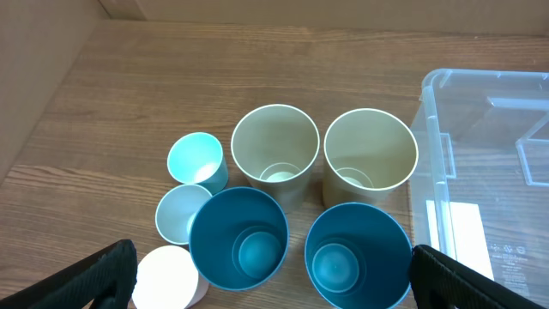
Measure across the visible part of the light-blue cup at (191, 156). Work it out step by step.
Actual size: about 8.2 cm
Edges: (171, 149), (227, 169)
Size in pixels = sqrt((227 - 171)^2 + (169 - 149)^2) = 59 px
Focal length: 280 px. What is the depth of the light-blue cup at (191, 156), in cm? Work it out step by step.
Depth = focal length * actual size / size in pixels = 280 * 8.2 / 59 = 38.9 cm
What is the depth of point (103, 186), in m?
0.463
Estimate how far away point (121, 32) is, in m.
0.628
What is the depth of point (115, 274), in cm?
8.3
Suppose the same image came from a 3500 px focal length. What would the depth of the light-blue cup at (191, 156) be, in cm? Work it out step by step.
Depth = focal length * actual size / size in pixels = 3500 * 8.2 / 59 = 486.4 cm
